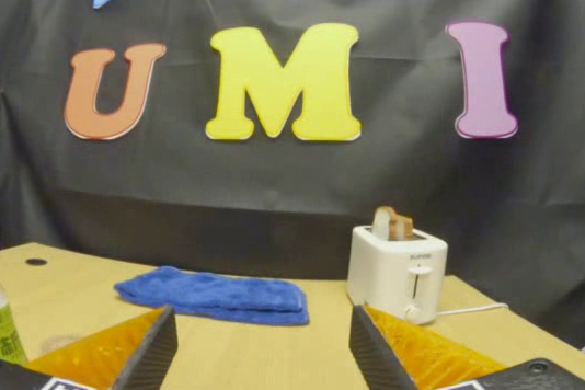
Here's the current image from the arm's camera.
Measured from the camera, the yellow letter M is 770 mm away.
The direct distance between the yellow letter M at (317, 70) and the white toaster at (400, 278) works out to 532 mm.
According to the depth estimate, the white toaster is 480 mm from the camera.
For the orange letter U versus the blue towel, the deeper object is the orange letter U.
